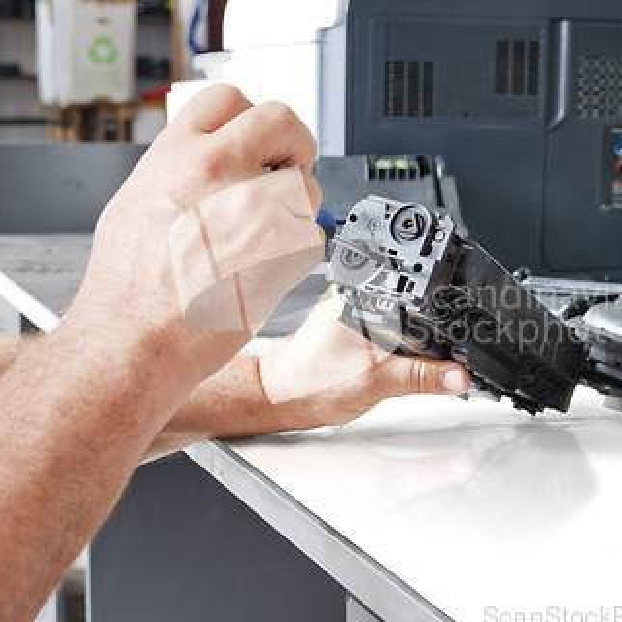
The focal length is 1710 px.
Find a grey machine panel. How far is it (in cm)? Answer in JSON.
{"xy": [525, 98], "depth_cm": 208.7}
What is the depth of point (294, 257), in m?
1.18
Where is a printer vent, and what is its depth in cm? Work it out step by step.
Pixel: (459, 70)
Endpoints: (370, 82), (543, 69)
Span in pixels = √((543 − 370)² + (82 − 69)²) = 173 px
Physical span ≈ 20.8 cm
Depth = focal length × physical span / span in pixels = 1710 × 20.8 / 173 = 205.6 cm
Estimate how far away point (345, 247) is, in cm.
134.6
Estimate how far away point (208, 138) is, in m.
1.18
